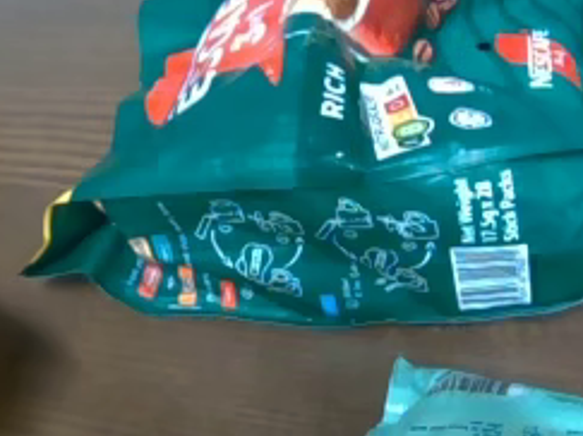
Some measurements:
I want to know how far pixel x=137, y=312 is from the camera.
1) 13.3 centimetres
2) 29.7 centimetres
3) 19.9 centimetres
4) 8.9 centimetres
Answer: 2)
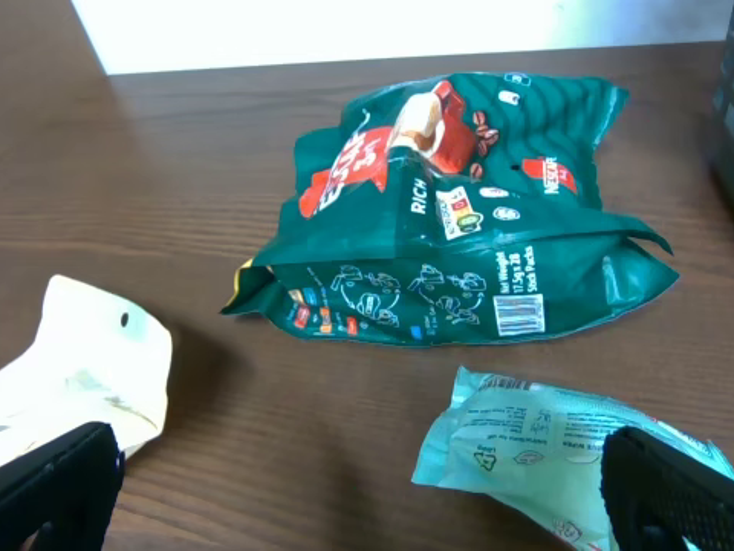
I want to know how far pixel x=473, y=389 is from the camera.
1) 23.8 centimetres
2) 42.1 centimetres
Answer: 1)
